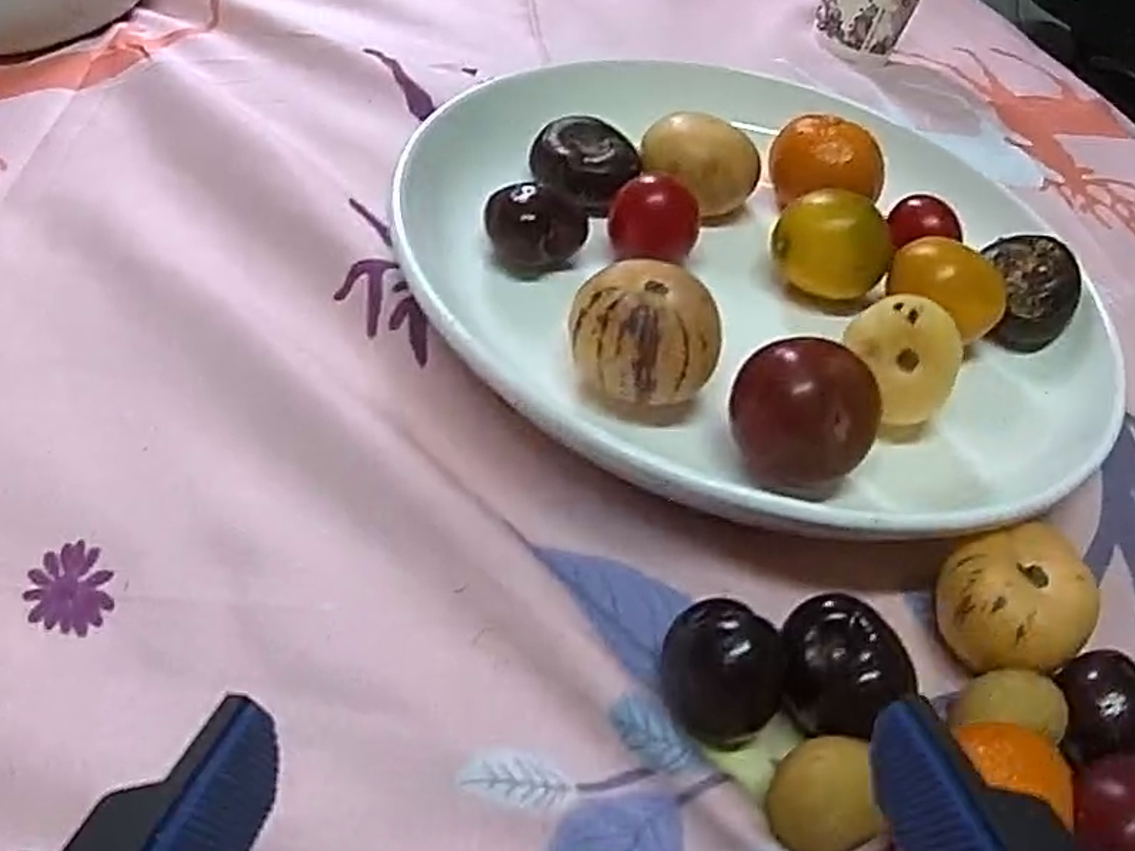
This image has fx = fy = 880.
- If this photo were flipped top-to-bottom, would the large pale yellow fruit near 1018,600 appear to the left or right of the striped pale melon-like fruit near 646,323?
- right
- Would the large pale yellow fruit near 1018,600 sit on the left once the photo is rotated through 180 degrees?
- yes
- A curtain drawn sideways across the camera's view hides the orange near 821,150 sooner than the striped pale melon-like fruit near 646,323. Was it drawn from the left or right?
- right
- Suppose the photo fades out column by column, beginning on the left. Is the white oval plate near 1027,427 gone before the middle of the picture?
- no
